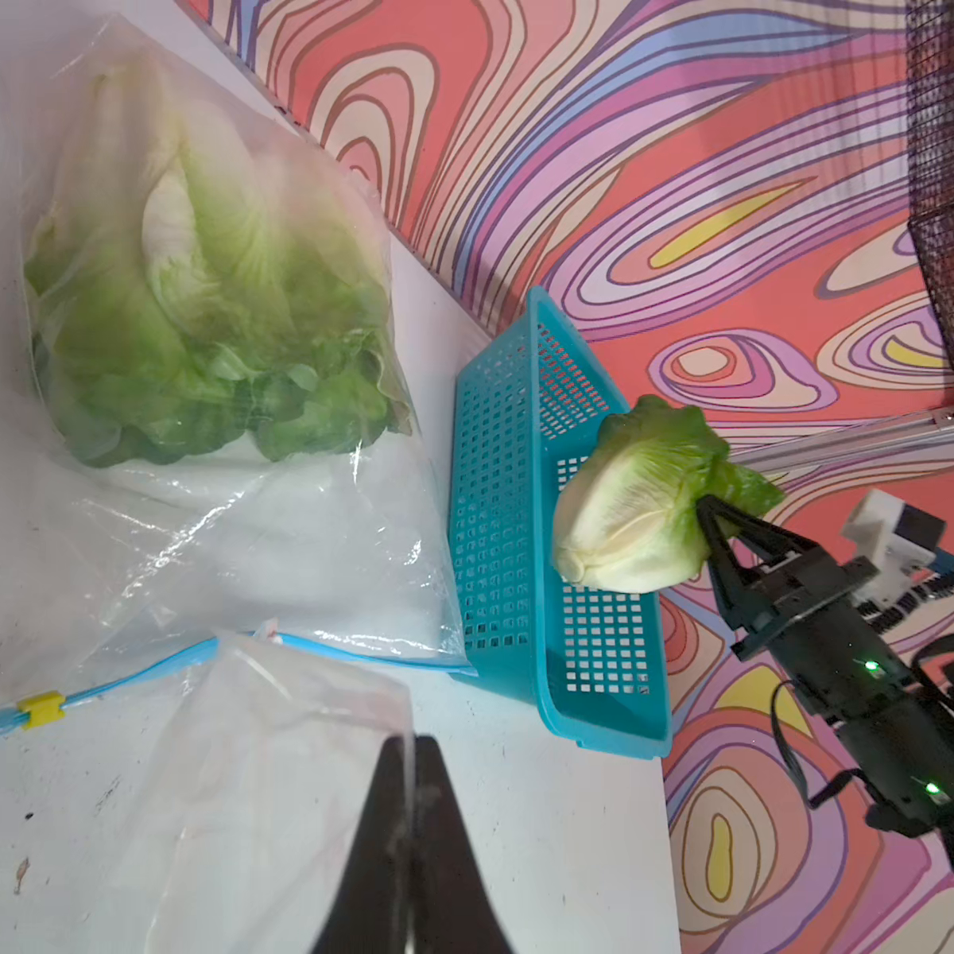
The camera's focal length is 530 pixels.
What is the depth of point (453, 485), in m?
0.483
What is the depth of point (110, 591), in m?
0.250
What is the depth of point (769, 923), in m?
0.653
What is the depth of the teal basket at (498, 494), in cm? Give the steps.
True span: about 31.2 cm
Edges: (518, 320), (565, 738)
Apparent span = sqrt((565 - 518)^2 + (738 - 320)^2) = 421 px
Depth = focal length * true span / apparent span = 530 * 31.2 / 421 = 39.3 cm
